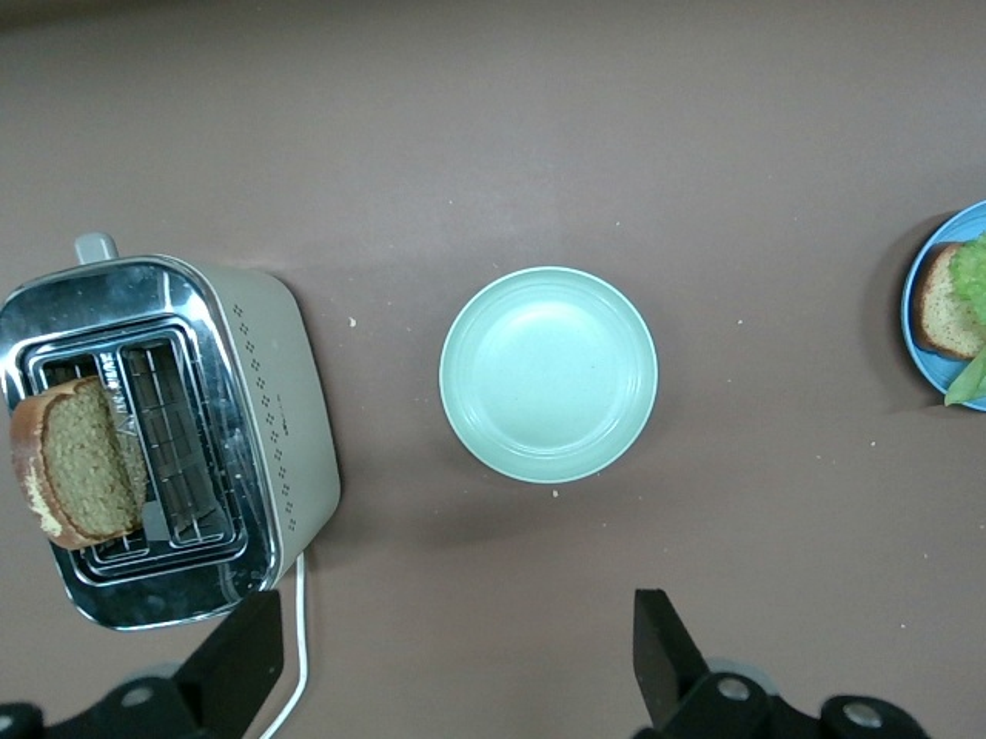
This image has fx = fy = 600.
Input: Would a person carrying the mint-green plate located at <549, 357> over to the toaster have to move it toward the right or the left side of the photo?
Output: Left.
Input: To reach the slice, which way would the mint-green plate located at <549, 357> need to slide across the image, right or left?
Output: Left.
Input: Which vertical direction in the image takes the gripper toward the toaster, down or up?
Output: Up.
